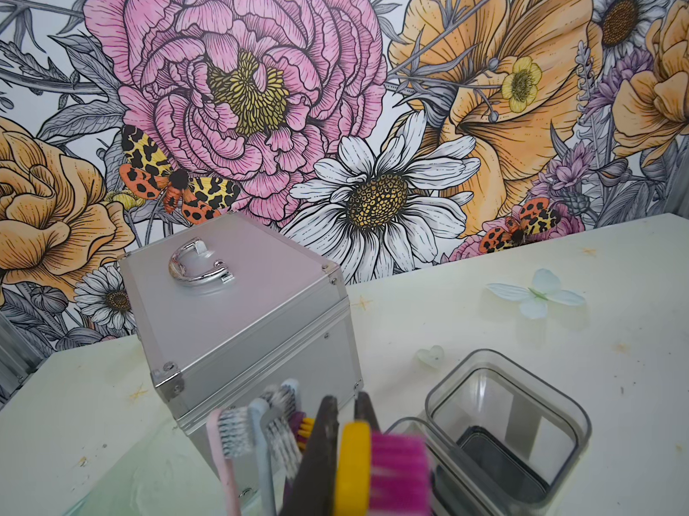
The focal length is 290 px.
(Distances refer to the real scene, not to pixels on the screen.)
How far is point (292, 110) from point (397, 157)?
162 millimetres

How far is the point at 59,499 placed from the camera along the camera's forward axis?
11.78 inches

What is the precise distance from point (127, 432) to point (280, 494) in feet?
0.988

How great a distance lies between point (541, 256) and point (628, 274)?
0.109m

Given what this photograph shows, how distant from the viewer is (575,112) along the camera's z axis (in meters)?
0.439

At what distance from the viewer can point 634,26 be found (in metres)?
0.393

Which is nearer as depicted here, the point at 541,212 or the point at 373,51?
the point at 373,51

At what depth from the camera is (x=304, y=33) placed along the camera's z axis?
34.7 cm

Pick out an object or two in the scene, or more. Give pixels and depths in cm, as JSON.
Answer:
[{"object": "silver metal case", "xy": [237, 312], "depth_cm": 23.3}, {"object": "yellow toothbrush", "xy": [354, 464], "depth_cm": 6.5}]

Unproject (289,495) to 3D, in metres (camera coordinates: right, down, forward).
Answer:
(-0.011, 0.046, 0.062)

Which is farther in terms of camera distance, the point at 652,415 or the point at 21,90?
the point at 21,90

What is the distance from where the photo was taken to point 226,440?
130 mm

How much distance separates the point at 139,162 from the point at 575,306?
610 millimetres

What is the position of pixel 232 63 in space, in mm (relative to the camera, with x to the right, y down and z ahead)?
(-138, -224, 352)

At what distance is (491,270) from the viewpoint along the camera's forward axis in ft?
1.568

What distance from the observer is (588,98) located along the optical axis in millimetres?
432

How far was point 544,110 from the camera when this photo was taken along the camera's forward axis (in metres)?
0.431
